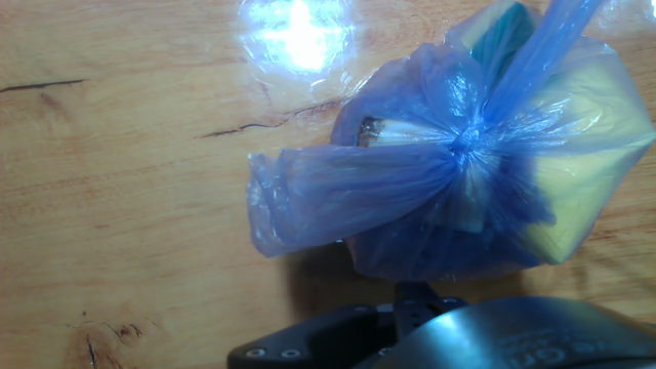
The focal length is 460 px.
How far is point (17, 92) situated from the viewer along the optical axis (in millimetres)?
394

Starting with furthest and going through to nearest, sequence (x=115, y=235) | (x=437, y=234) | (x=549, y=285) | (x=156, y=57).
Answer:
(x=549, y=285), (x=115, y=235), (x=156, y=57), (x=437, y=234)

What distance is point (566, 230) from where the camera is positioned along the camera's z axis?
33.4cm

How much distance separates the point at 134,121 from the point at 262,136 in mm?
110

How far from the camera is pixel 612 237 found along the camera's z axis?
0.44 m

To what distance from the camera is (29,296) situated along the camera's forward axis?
0.43 m

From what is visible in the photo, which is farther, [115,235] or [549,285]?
[549,285]

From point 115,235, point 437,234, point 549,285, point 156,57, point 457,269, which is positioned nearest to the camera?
point 437,234

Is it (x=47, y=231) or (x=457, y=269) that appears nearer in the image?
(x=457, y=269)

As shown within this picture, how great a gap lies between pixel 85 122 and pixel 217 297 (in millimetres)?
193

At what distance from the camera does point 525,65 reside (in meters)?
0.28

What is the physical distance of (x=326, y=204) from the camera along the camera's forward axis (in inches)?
8.47

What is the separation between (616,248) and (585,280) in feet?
0.14

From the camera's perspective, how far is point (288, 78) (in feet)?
1.32

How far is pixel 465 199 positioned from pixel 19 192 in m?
0.38

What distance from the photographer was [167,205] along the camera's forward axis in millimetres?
416

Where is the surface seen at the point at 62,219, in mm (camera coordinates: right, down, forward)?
(-243, 30, 415)

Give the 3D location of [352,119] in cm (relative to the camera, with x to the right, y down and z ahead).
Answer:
(1.3, -4.9, 34.2)

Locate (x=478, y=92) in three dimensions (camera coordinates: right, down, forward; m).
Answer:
(0.093, -0.060, 0.299)

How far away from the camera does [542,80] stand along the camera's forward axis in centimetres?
27.5

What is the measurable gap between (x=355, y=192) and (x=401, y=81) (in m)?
0.15

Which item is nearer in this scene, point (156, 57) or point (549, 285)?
point (156, 57)

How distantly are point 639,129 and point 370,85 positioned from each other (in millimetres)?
189
